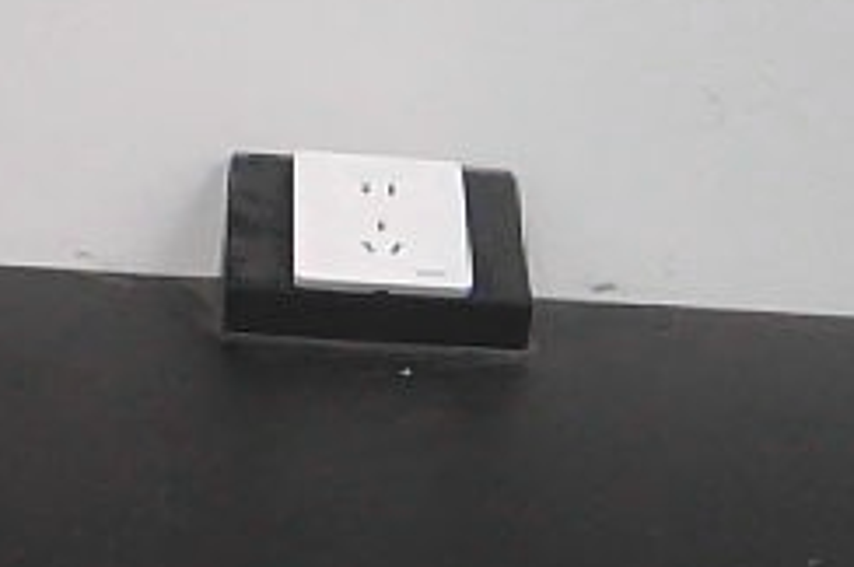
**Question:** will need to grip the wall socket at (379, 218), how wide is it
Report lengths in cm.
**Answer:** 8.4 centimetres

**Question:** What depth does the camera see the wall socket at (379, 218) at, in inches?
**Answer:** 33.0 inches

